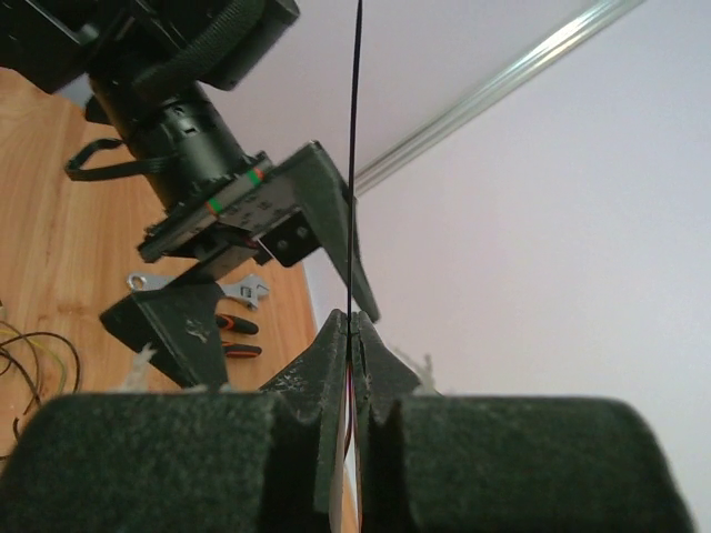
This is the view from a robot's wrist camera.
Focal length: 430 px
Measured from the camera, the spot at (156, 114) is 0.232 meters away.
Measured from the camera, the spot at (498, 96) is 0.790 meters away.
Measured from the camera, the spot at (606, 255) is 0.586 meters away.
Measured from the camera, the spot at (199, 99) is 0.246 meters away.
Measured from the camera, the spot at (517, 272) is 0.651 meters away.
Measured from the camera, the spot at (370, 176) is 0.892 meters away.
